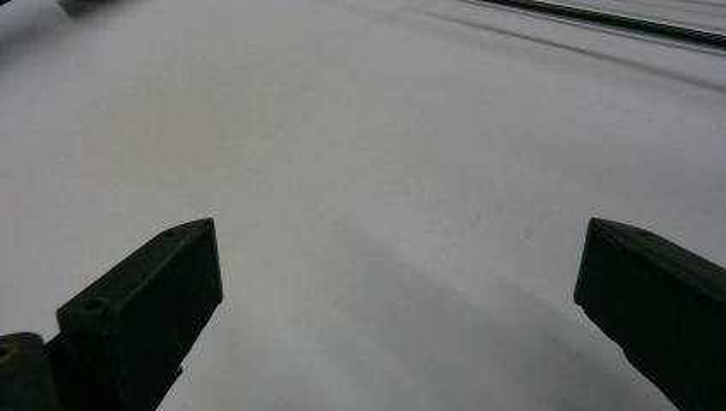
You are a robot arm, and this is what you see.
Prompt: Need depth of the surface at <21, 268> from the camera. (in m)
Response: I'd estimate 0.184 meters.

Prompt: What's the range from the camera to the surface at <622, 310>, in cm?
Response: Close to 7.7 centimeters.

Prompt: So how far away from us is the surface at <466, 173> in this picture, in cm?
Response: About 15.6 centimeters.

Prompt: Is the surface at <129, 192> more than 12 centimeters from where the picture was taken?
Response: yes

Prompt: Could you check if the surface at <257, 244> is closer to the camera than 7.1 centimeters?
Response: no

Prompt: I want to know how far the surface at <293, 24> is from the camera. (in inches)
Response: Estimated at 10.3 inches.

